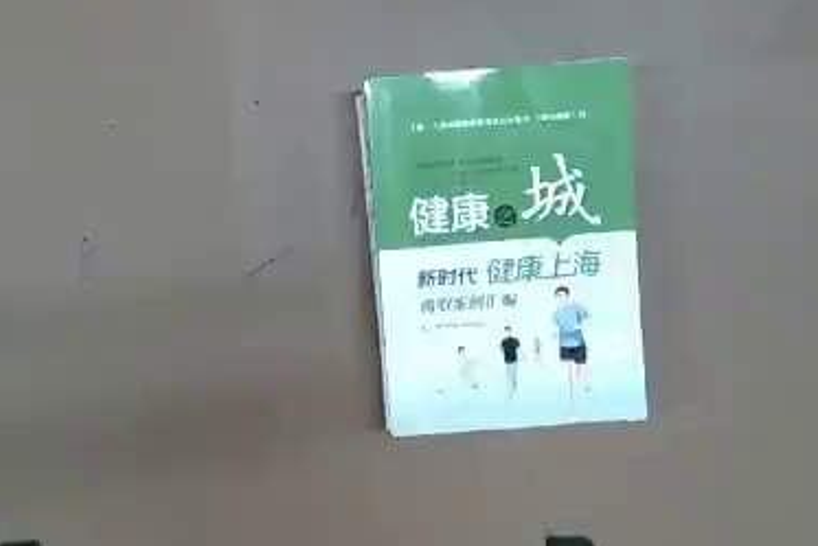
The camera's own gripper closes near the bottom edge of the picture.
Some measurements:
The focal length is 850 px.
What's the forward offset of the book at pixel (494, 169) from the fingertips along the tool axis?
(a) 82.4 centimeters
(b) 41.2 centimeters
Answer: (b)
quick one: wrist camera frame, up or down for the fingers to point at the book
(a) down
(b) up
Answer: (b)
Measure the sideways offset of the book from the jaws.
(a) right: 10.2 centimeters
(b) left: 10.2 centimeters
Answer: (a)
